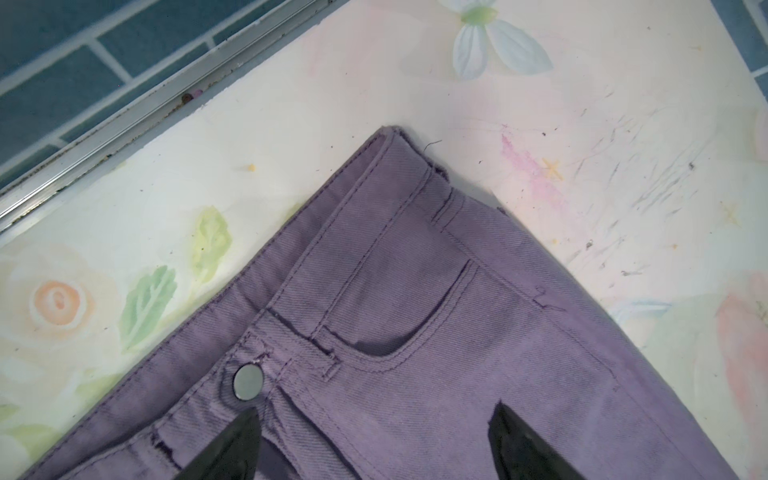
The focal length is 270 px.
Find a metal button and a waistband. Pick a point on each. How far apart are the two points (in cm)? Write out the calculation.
Metal button: at (248, 382), depth ≈ 16.5 cm
Waistband: at (316, 266), depth ≈ 17.7 cm
Difference across the image ≈ 7.6 cm
Depth difference = 17.7 − 16.5 = 1.2 cm
Straight-line distance = √(difference across the image² + depth difference²) = √(7.6² + 1.2²) = 7.7 cm
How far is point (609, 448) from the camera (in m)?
0.216
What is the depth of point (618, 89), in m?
0.235
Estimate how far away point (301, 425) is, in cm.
16.8
